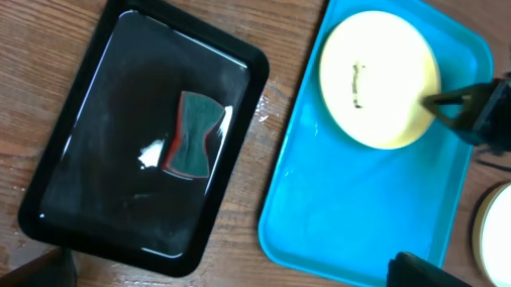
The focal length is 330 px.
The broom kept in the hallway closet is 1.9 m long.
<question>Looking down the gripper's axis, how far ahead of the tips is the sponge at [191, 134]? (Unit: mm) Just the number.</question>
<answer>283</answer>
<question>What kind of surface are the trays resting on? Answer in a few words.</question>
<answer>A brown wooden surface</answer>
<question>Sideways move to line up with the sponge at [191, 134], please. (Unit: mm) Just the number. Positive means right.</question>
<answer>-48</answer>
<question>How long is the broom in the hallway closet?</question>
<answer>1.9 m</answer>
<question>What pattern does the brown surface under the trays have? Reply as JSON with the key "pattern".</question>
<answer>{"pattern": "wood grain"}</answer>
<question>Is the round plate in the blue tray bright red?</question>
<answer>No, the round plate in the blue tray is white or cream.</answer>
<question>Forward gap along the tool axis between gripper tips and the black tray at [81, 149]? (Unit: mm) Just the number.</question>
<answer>247</answer>
